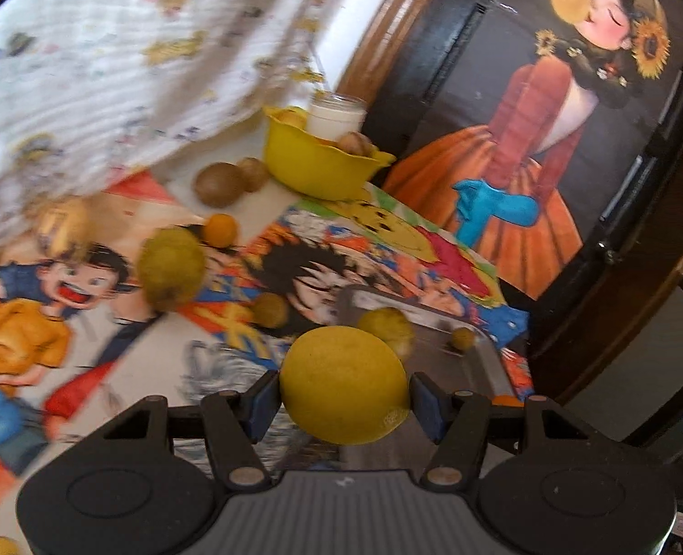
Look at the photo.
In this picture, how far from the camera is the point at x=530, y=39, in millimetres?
586 millimetres

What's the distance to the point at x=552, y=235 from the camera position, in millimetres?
825 millimetres

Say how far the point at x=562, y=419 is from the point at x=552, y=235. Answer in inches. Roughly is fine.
37 inches

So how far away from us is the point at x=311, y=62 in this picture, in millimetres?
450 millimetres

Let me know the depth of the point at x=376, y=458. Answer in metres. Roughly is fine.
0.20 metres

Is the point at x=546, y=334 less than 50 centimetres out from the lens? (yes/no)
no

